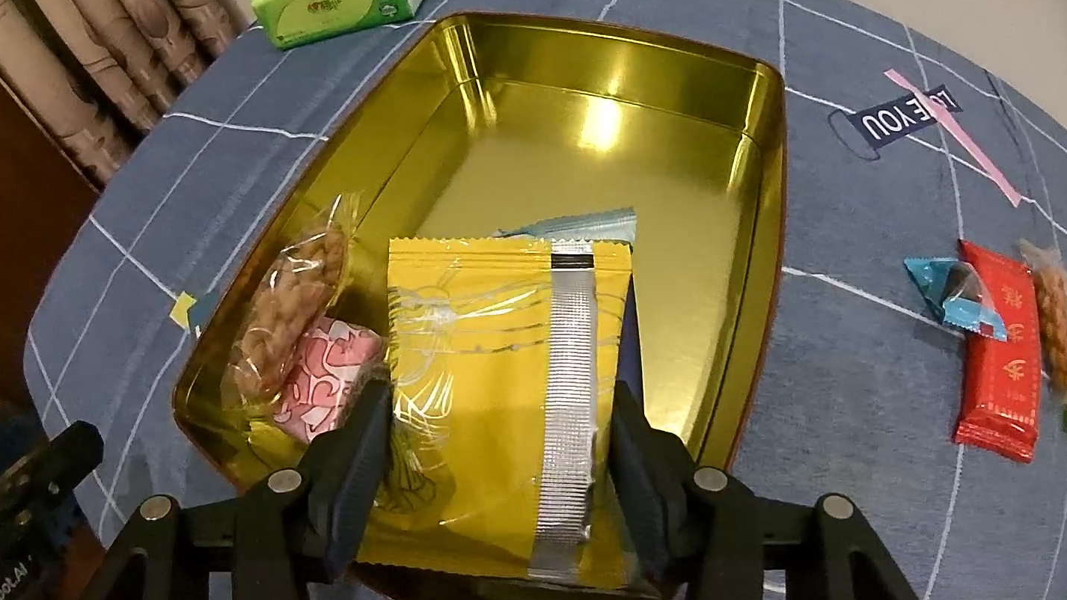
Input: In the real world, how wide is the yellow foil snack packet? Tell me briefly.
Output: 5.2 centimetres
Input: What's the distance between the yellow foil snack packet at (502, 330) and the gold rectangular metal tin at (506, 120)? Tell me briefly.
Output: About 15.4 centimetres.
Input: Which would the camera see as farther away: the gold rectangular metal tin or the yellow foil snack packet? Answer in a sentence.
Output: It's the gold rectangular metal tin.
